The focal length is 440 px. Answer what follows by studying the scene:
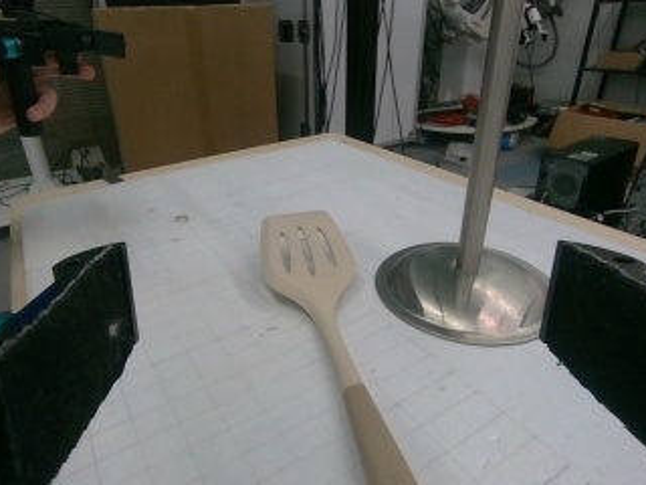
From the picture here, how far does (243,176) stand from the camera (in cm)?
63.8

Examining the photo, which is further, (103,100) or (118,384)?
(103,100)

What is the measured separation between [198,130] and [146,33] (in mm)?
445

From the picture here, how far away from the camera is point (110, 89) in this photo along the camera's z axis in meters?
1.749

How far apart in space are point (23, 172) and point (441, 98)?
8.660ft

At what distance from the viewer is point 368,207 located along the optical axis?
1.739 ft

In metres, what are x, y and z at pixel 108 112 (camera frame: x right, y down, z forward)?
(-1.199, -0.727, 2.354)

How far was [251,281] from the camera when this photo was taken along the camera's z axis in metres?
0.390

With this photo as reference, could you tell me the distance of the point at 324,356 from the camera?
0.306m

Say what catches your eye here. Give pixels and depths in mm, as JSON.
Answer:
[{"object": "spatula", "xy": [321, 304], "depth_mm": 338}]

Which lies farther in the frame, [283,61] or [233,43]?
[283,61]

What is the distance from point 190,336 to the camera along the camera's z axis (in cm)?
32.4

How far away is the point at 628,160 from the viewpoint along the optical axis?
5.499 feet

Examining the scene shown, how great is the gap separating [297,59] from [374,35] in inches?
33.29

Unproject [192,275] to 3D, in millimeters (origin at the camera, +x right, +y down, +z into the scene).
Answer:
(-121, 31, 398)

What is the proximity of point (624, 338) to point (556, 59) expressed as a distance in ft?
11.891

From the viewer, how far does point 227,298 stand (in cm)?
36.8

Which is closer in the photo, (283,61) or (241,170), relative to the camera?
(241,170)
